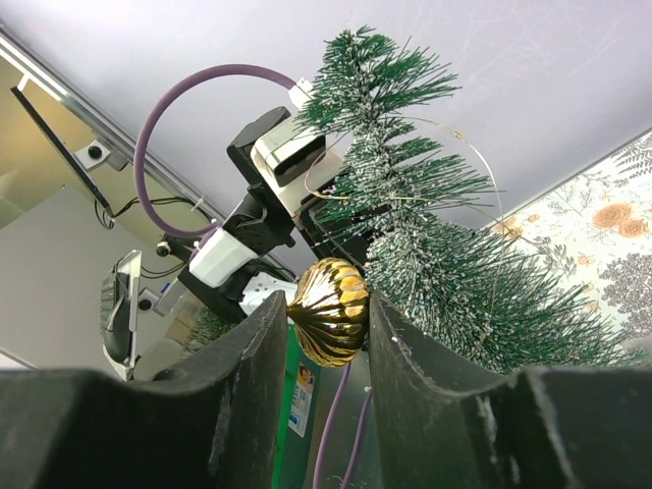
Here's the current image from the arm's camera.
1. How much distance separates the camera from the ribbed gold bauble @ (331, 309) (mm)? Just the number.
134
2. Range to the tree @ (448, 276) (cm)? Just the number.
18.6
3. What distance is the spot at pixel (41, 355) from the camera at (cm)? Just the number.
186.7
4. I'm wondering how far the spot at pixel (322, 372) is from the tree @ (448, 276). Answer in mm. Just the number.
582
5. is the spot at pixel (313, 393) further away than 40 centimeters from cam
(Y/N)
Y.
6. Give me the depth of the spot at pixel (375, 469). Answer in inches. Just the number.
21.0
